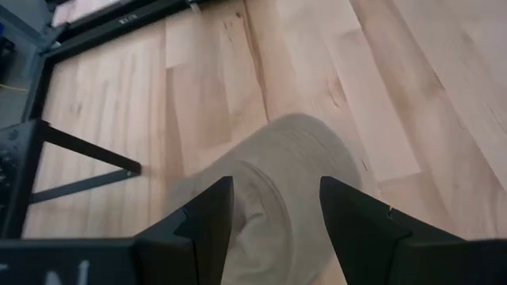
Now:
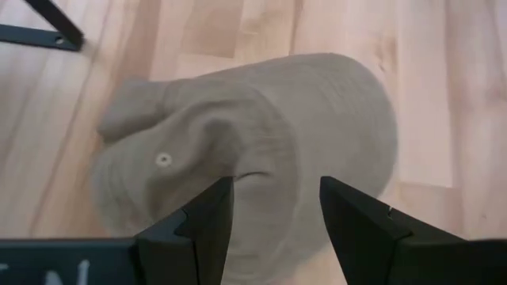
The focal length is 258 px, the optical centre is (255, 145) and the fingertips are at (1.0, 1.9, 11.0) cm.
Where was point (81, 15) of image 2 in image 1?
[135, 152]
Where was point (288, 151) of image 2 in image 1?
[271, 195]
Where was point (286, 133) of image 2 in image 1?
[267, 184]
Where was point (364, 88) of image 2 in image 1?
[314, 133]
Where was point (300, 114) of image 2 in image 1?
[274, 167]
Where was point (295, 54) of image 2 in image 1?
[271, 120]
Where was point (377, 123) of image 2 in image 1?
[330, 152]
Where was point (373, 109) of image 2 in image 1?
[324, 144]
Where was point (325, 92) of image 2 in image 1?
[288, 145]
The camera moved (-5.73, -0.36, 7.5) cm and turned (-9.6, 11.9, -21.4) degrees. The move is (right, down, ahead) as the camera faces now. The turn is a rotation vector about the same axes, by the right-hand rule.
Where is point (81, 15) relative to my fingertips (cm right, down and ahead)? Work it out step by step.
Same point in image 1: (135, 152)
Lens distortion: small
With the camera's turn undone = (135, 152) rotated by (9.6, -11.9, 21.4) degrees = (74, 45)
Parallax in y = 45 - 15 = 30 px
Pixels from centre = 45 - 145 = -100 px
Depth = (focal length * move down - pixels from centre * move ahead) / parallax = (258 * (-0.36) - (-100) * 7.5) / 30 = (-92.88 - (-750)) / 30 = 657.12 / 30 = 21.9 cm
Right of the camera: about -15.0 cm
Down from the camera: about -11.2 cm
Offset = (right, down, depth) - fingertips = (-15.0, -11.2, 21.9) - (1.0, 1.9, 11.0) = (-16.0, -13.1, 10.9) cm
Between the fingers? no
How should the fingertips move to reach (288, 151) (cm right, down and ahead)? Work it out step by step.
Same point in image 1: (271, 195)
Lens distortion: small
With the camera's turn undone = (271, 195) rotated by (9.6, -11.9, 21.4) degrees = (207, 145)
Parallax in x = 207 - 288 = -81 px
Pixels from centre = 207 - 255 = -48 px
Depth = (focal length * move right - pixels from centre * move ahead) / parallax = (258 * (-5.73) - (-48) * 7.5) / (-81) = (-1478.34 - (-360)) / (-81) = -1118.34 / (-81) = 13.8 cm
Right of the camera = (x - centre x) * depth / focal length = (288 - 255) * 13.8 / 258 = 1.8 cm
Down from the camera = (y - centre y) * depth / focal length = (151 - 145) * 13.8 / 258 = 0.3 cm
Offset = (right, down, depth) - fingertips = (1.8, 0.3, 13.8) - (1.0, 1.9, 11.0) = (0.8, -1.6, 2.8) cm
Between the fingers? no
